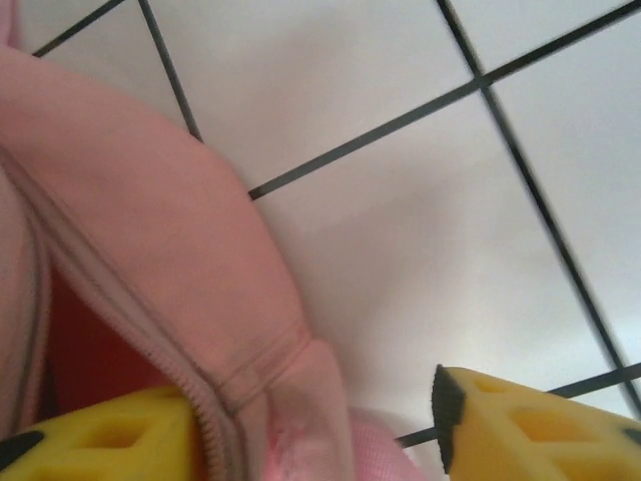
What's the distance from my viewpoint to the surface at column 575, row 184?
A: 0.18 m B: 0.12 m
B
What's the distance from my viewpoint to the surface at column 492, row 232?
A: 0.03 m B: 0.13 m C: 0.01 m D: 0.06 m
B
What's the distance from my viewpoint to the surface at column 627, row 285?
A: 0.07 m B: 0.21 m C: 0.04 m D: 0.12 m
D
What's the distance from my viewpoint to the surface at column 427, row 423?
A: 0.13 m B: 0.08 m
A
What's the distance from my viewpoint to the surface at column 442, row 178?
A: 0.45 m B: 0.24 m C: 0.07 m D: 0.13 m
D
What's the distance from my viewpoint to the surface at column 411, row 165?
A: 0.06 m B: 0.64 m C: 0.29 m D: 0.13 m
D
